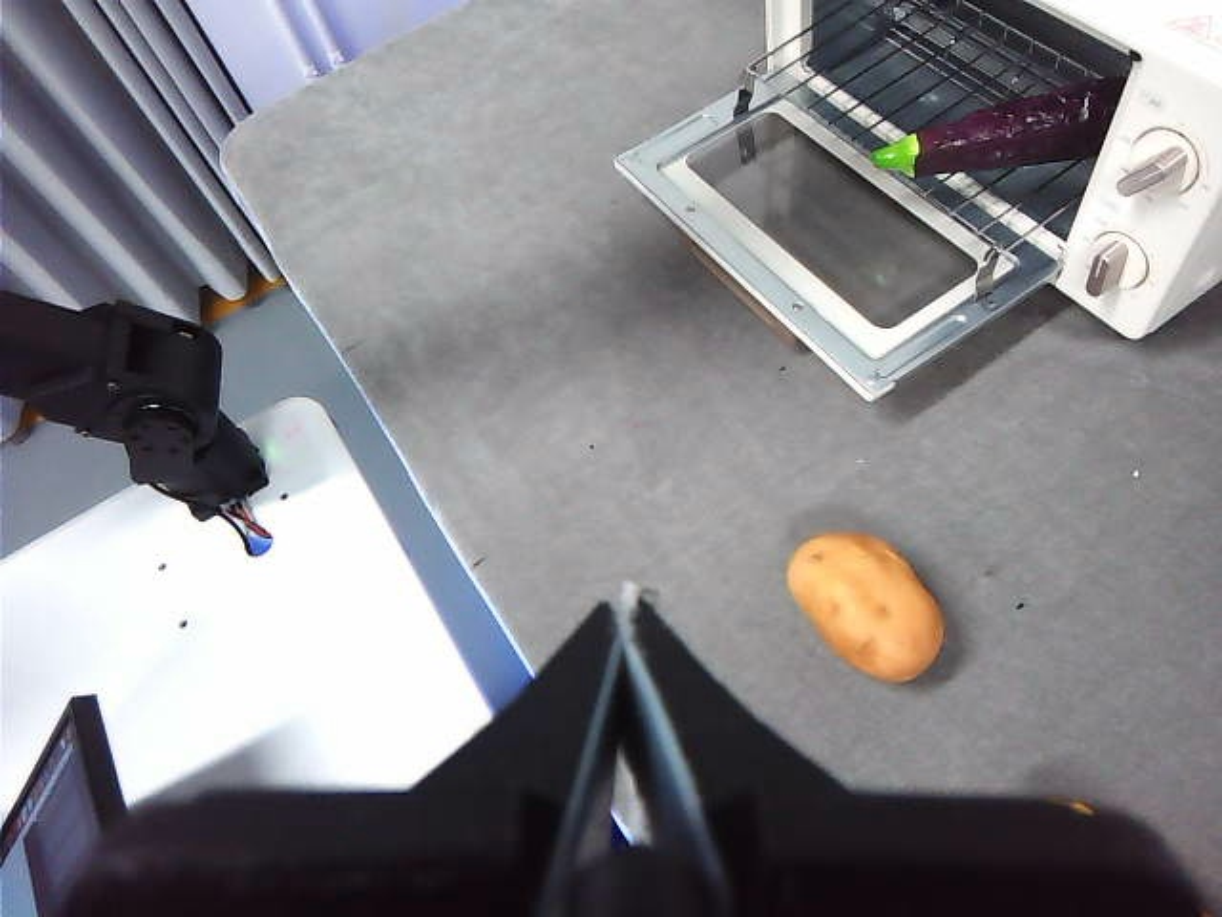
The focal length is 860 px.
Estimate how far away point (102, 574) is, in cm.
58.9
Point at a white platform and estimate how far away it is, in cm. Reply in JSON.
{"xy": [231, 652], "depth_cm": 54.7}
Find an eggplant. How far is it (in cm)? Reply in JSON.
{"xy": [1003, 130], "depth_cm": 52.7}
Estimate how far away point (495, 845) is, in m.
0.053
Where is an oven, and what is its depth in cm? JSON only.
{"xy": [1146, 115], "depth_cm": 43.8}
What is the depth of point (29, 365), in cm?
45.1
